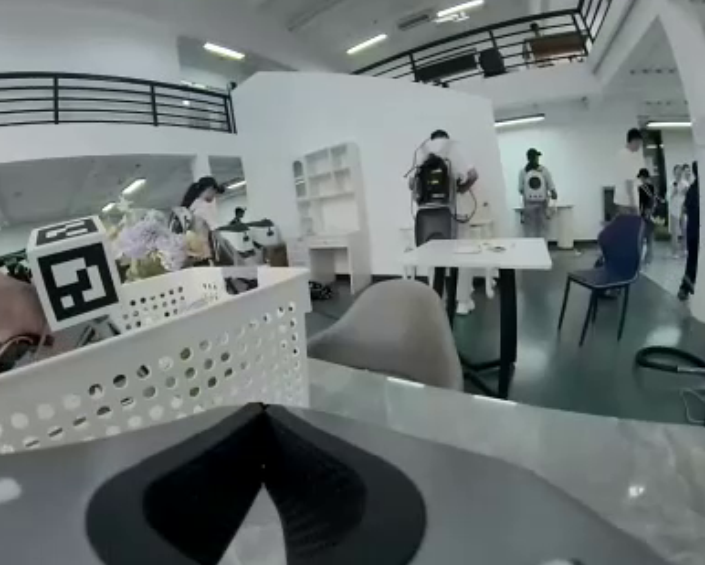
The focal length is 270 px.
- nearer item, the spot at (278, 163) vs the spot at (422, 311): the spot at (422, 311)
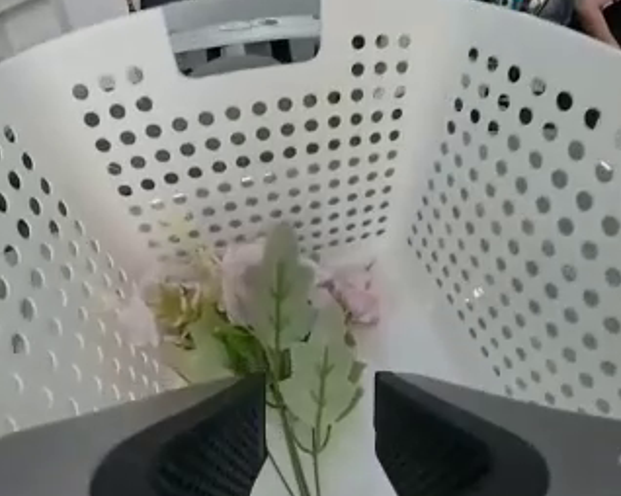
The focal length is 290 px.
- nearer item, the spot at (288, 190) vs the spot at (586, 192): the spot at (586, 192)
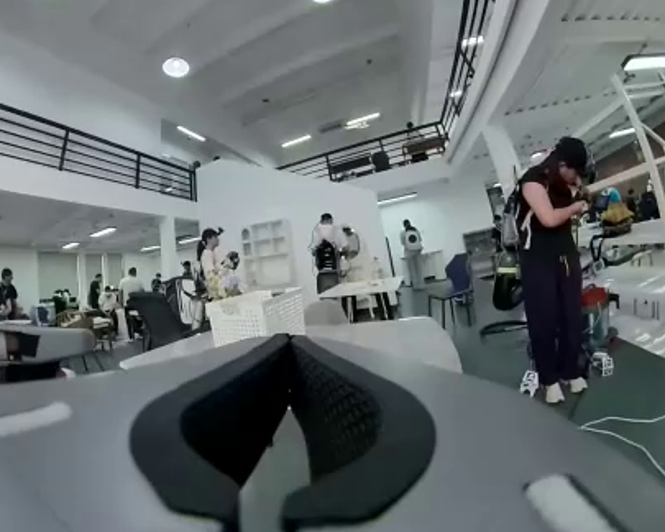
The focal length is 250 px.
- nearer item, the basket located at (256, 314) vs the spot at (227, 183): the basket located at (256, 314)
